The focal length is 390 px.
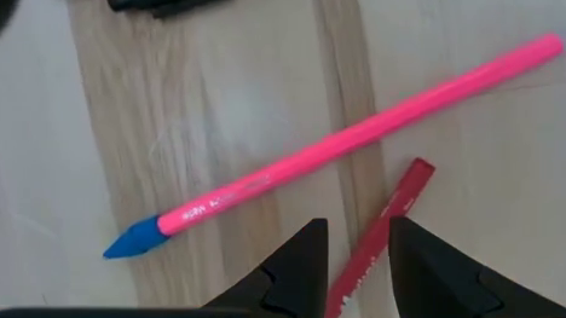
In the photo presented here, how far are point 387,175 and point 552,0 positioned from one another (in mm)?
81

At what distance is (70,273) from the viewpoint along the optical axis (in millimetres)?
162

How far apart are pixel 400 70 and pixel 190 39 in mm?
76

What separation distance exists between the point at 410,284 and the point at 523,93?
87 mm

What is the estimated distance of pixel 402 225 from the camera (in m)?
0.095

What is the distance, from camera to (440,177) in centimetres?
13.4

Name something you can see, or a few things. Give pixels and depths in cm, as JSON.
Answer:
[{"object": "pink pencil", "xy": [346, 142], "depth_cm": 13.5}, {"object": "red pencil", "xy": [405, 194], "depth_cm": 13.5}]

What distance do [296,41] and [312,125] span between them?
3.0 centimetres

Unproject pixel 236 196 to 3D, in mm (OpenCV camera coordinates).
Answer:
(-16, 14, 143)

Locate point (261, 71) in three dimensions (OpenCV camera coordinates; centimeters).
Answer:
(-0.7, -3.1, 14.3)

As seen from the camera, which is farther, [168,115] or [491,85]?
[168,115]

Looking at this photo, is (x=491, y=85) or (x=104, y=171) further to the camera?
(x=104, y=171)

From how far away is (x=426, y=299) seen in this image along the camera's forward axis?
7.3 cm

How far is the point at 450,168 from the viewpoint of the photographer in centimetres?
13.3

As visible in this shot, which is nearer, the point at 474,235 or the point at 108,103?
the point at 474,235

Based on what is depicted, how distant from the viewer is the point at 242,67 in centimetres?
14.4

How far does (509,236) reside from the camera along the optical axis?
0.430 ft

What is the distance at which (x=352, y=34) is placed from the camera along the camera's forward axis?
0.136 metres
